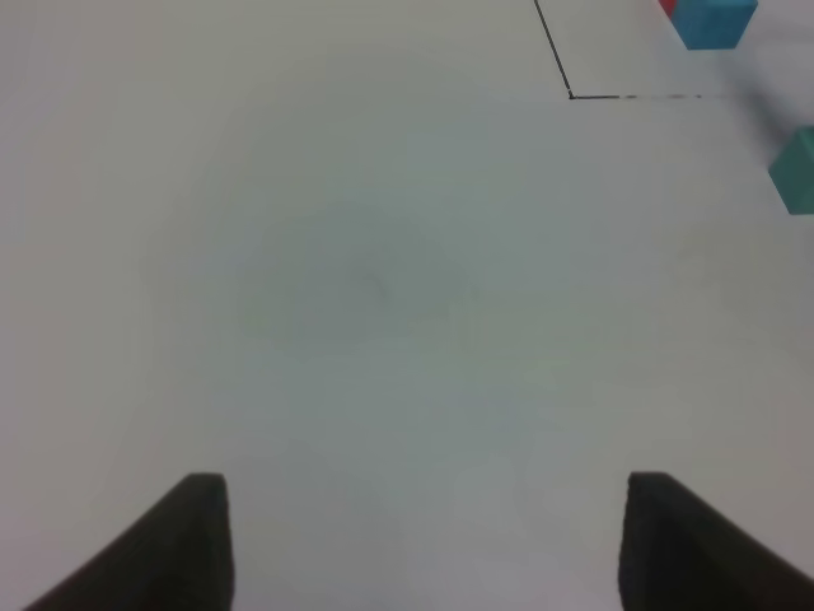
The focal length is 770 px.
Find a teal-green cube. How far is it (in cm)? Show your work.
Location: (793, 171)
Opposite edges: (791, 140), (791, 213)
Size in pixels = 213 − 140 = 73 px
Physical size ≈ 4.5 cm
Distance = focal length × physical size / size in pixels = 770 × 4.5 / 73 = 47.5 cm
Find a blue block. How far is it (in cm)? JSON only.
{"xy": [707, 24], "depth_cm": 57.0}
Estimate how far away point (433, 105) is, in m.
0.523
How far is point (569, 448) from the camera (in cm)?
38.5
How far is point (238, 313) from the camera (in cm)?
41.2
